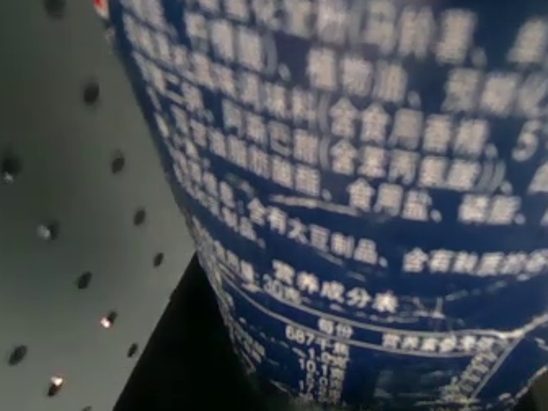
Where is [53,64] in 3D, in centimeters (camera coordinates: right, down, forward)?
(-4.5, -2.9, 11.3)

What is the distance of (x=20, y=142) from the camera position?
11.4cm

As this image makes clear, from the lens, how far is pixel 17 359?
0.139 m

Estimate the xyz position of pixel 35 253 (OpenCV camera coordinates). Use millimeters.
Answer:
(-56, 11, 130)

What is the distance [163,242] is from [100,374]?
0.154ft

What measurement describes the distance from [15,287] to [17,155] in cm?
3.4

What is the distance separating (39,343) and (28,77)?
0.236 ft

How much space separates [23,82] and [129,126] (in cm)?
3.6

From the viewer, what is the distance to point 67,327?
15.2 centimetres

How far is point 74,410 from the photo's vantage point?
171 mm

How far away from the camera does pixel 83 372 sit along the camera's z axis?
168mm

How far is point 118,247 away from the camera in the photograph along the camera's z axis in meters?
0.158

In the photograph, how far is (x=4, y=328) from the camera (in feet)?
0.430

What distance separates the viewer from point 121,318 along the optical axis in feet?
0.575

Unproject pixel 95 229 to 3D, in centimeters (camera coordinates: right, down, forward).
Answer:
(-4.7, 0.6, 14.6)

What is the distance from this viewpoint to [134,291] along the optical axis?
17.6cm
